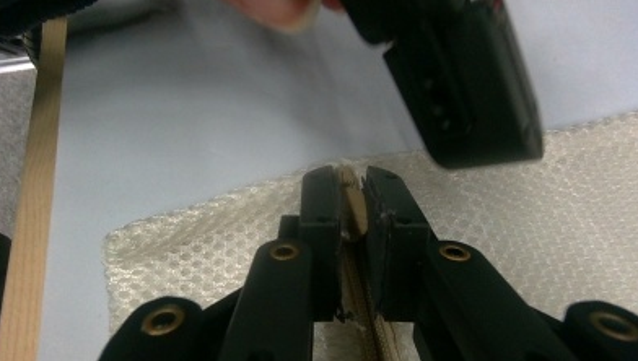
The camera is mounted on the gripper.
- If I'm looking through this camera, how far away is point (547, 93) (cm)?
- About 13.9 cm.
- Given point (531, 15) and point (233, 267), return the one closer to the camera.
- That would be point (233, 267).
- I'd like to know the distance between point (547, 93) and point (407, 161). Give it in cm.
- Around 6.9 cm.
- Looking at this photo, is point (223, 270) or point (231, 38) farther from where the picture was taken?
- Farther: point (231, 38)
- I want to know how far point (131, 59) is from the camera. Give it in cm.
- 15.2 cm or so.
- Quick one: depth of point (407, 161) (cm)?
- Somewhere near 11.9 cm.
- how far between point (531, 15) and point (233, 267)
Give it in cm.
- It comes to 16.7 cm.
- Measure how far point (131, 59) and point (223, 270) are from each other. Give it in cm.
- ~11.2 cm
